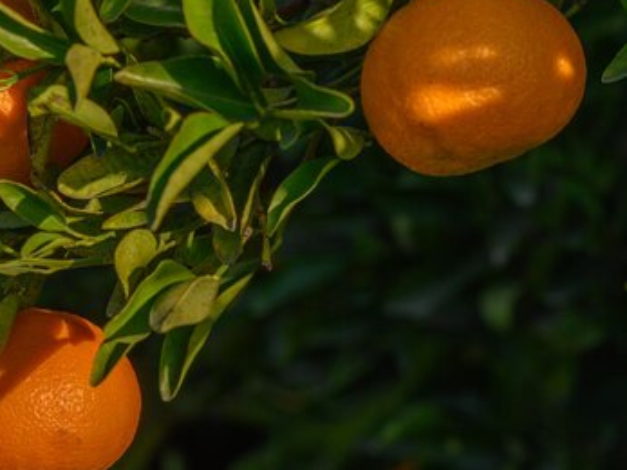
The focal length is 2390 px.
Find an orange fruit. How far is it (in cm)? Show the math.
Location: (470, 76)
Edges: (364, 112), (579, 42)
Size in the image = √((579 - 364)² + (112 - 42)²) = 226 px
Physical size ≈ 7.0 cm
Depth = focal length · physical size / size in the image = 2390 · 7.0 / 226 = 74.0 cm
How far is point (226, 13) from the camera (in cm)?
70.9
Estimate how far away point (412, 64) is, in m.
0.729
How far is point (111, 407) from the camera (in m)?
0.786
